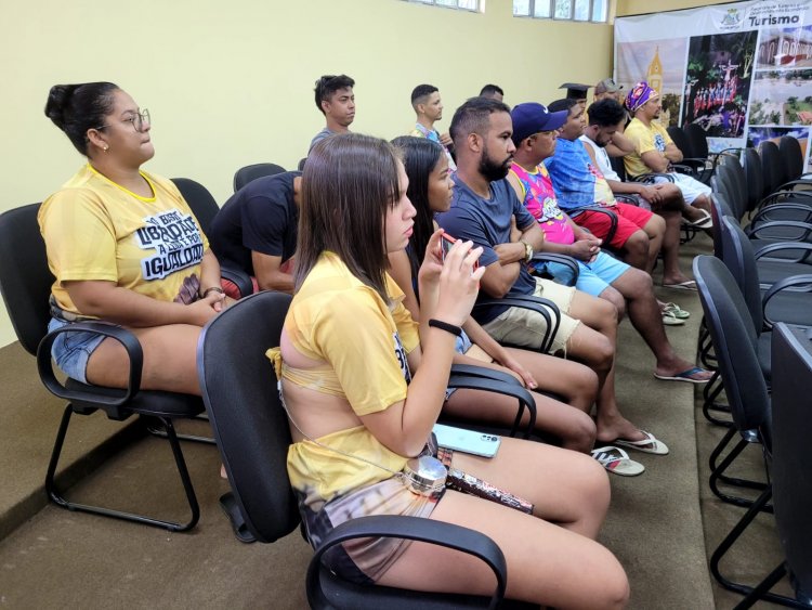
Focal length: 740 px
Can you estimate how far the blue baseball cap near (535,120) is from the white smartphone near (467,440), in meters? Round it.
Looks like 1.41 meters.

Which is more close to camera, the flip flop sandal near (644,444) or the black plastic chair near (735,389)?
The black plastic chair is in front.

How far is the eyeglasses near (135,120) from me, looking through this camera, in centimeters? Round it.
187 centimeters or so.

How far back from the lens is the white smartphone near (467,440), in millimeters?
That's 1509 millimeters.

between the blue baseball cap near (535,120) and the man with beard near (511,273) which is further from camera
The blue baseball cap is the more distant one.

